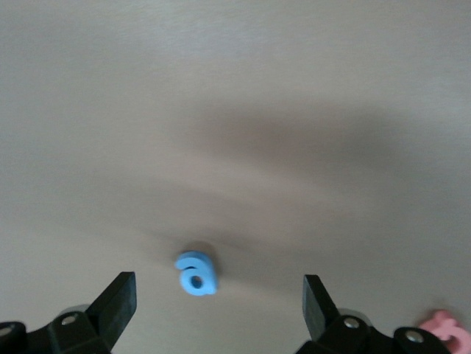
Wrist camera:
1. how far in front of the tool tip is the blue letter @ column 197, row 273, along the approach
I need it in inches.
Close to 1.5 in.
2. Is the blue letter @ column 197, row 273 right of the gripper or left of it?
My answer: left.
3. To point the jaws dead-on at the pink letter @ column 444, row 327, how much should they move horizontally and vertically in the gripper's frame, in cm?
Shift 15.1 cm to the right and 4.0 cm down.
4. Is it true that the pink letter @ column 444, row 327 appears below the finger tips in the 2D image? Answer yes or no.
Yes.
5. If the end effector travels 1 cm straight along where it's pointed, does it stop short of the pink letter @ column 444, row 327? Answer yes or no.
Yes
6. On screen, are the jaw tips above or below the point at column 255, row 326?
The jaw tips appear above the point at column 255, row 326 in the image.
